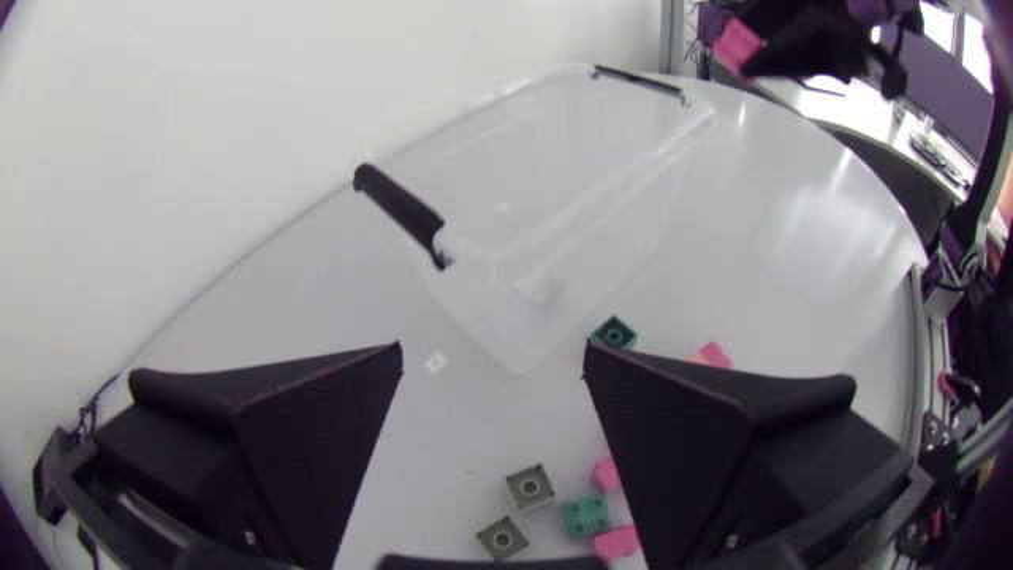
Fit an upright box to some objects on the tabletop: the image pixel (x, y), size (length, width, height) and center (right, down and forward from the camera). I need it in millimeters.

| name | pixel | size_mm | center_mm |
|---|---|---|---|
| teal toy brick | [614, 333] | [38, 24, 21] | [99, 48, 317] |

